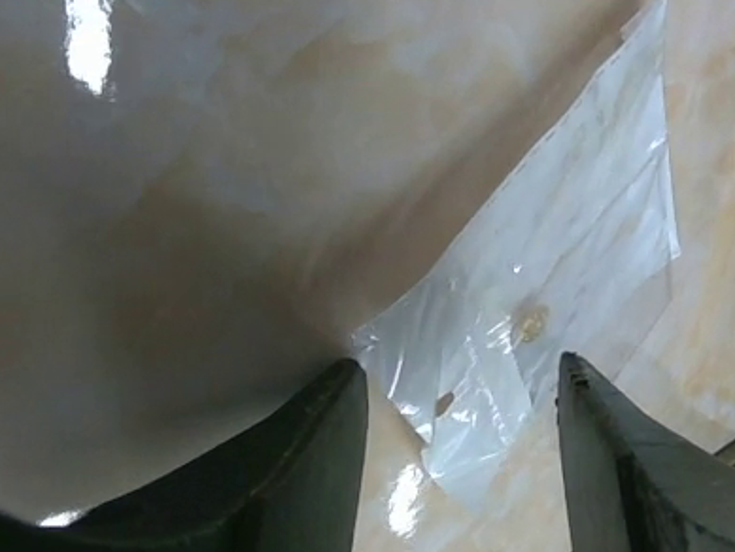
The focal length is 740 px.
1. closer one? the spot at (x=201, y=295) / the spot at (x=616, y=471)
the spot at (x=616, y=471)
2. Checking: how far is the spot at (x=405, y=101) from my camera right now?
about 13.1 cm
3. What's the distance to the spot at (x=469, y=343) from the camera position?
about 17.6 cm
